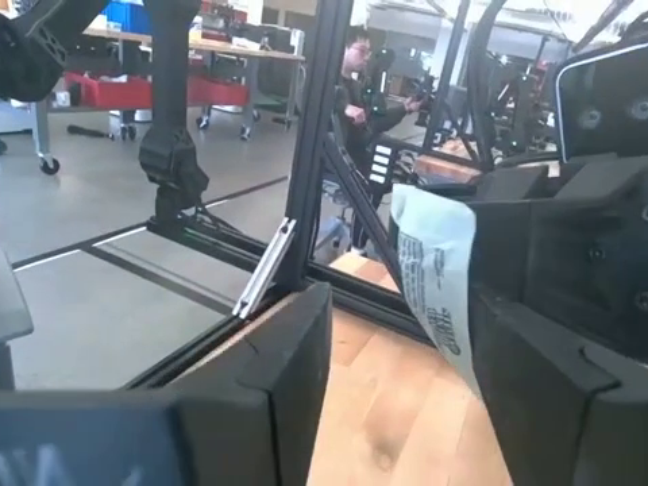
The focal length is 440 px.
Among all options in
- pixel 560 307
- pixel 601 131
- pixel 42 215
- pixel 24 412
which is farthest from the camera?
pixel 42 215

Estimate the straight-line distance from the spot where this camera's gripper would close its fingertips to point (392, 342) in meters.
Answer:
0.501

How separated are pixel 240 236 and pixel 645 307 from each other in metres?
0.712

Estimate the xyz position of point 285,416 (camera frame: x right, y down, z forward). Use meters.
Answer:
(-0.006, 0.027, 0.068)

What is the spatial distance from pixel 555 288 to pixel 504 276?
0.056 ft

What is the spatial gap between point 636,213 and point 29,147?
4.629 meters

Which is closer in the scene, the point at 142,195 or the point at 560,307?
the point at 560,307

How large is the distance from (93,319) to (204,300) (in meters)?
0.469

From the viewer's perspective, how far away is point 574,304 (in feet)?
0.386

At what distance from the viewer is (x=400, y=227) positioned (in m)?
0.109

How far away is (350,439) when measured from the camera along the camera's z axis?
0.426 metres

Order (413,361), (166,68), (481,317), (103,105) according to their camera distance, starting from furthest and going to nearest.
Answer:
(103,105) > (166,68) > (413,361) > (481,317)

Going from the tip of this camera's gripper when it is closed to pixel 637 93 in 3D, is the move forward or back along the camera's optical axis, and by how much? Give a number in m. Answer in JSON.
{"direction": "forward", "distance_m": 0.045}

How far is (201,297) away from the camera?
7.186ft

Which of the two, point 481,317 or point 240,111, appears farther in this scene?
point 240,111

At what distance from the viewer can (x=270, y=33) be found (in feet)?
14.549

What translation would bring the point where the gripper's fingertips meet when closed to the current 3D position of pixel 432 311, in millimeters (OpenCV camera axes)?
(9, -1, 2)

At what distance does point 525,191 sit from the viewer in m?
0.145

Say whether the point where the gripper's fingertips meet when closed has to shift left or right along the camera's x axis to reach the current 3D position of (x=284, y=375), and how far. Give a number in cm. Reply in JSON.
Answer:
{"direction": "left", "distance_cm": 2.5}

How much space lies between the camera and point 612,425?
53 mm

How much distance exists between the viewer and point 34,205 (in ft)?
9.253

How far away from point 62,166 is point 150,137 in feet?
11.078

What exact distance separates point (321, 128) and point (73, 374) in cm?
149.5

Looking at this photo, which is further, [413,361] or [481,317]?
[413,361]

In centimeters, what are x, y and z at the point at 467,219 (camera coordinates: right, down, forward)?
(3.3, -0.5, 9.9)

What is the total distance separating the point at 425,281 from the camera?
10.8cm

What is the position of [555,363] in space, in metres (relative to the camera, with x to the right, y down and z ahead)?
(0.036, 0.019, 0.065)
